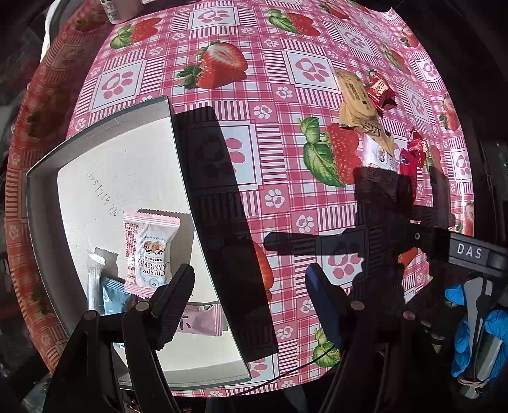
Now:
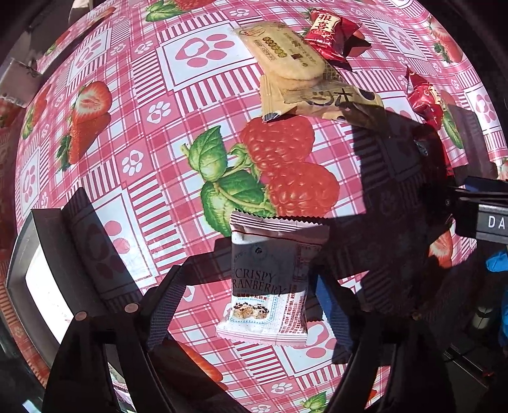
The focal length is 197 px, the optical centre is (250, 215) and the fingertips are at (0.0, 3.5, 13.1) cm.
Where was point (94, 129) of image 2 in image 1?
[229, 76]
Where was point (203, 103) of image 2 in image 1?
[311, 102]
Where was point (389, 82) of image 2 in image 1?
[400, 130]
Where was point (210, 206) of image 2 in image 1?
[307, 155]
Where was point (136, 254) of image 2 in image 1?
[248, 166]
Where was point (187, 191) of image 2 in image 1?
[296, 142]
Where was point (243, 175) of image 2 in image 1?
[326, 147]
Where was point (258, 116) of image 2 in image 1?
[337, 122]
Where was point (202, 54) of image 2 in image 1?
[311, 73]
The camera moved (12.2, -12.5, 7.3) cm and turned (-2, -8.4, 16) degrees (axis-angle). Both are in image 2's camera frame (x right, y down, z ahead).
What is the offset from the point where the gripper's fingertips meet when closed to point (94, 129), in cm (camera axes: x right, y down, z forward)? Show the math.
Same point in image 1: (229, 76)
Lens distortion: too large to triangulate
Estimated depth: about 11.9 cm
Right of the camera: about -13.7 cm
Down from the camera: about -7.6 cm
Offset = (right, down, depth) - fingertips = (-13.7, -7.6, 11.9) - (0.0, 3.5, 13.1) = (-13.7, -11.1, -1.2) cm
Between the fingers? no
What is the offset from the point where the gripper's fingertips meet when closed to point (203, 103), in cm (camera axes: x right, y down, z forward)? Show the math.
Same point in image 1: (311, 102)
Lens distortion: too large to triangulate
Estimated depth: about 11.9 cm
Right of the camera: about -3.3 cm
Down from the camera: about -7.8 cm
Offset = (right, down, depth) - fingertips = (-3.3, -7.8, 11.9) - (0.0, 3.5, 13.1) = (-3.3, -11.3, -1.2) cm
Between the fingers? no
